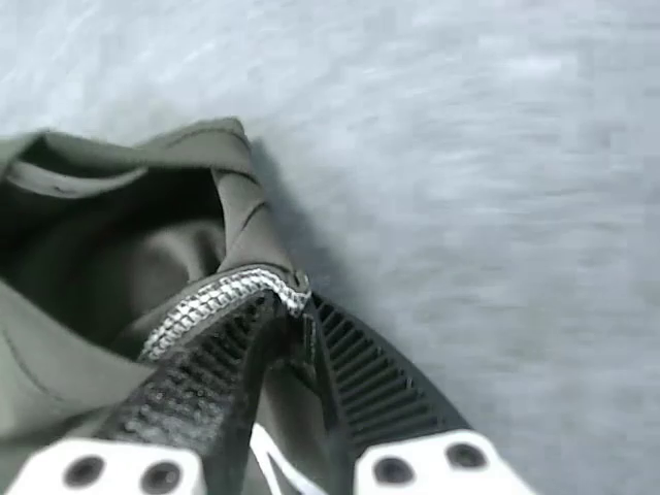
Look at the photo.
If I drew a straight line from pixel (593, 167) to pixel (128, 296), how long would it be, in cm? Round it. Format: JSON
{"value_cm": 15}
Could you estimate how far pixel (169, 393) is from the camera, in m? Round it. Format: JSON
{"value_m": 0.09}
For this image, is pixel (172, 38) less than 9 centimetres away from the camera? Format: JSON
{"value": false}
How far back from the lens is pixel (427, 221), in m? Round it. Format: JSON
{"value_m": 0.15}
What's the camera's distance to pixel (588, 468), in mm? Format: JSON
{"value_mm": 129}
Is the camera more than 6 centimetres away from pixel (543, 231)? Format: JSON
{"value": true}
